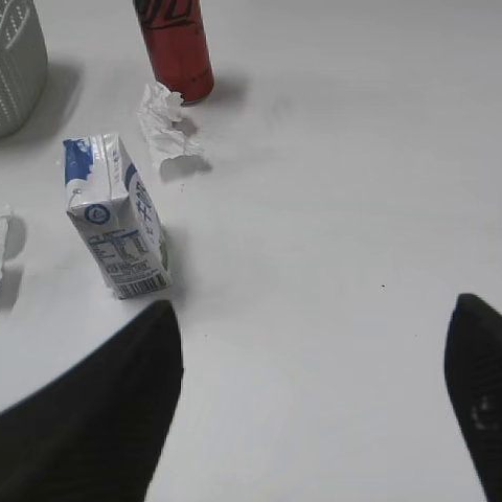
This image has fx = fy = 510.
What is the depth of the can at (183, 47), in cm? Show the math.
Physical size ≈ 5.3 cm
Endpoints: (148, 54), (206, 43)
Apparent size = sqrt((206 - 148)^2 + (54 - 43)^2) = 59 px
Depth = focal length * physical size / apparent size = 510 * 5.3 / 59 = 45.8 cm
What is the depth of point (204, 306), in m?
0.368
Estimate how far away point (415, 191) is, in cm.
43.3
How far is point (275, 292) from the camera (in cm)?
37.4
